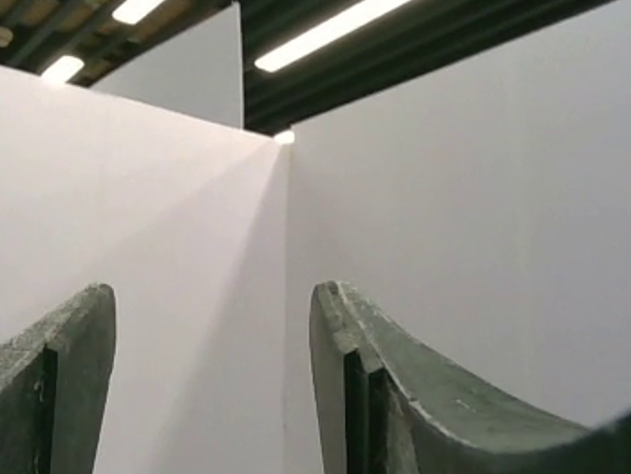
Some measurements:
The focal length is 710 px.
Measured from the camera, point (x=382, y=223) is 95.9 centimetres away.
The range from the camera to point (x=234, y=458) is 97.0 centimetres.
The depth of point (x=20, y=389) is 8.4 centimetres.
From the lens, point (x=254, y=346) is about 102.0 centimetres away.
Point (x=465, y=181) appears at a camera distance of 87.2 centimetres.
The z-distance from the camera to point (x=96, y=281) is 88.6 centimetres.
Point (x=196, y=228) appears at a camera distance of 99.3 centimetres.
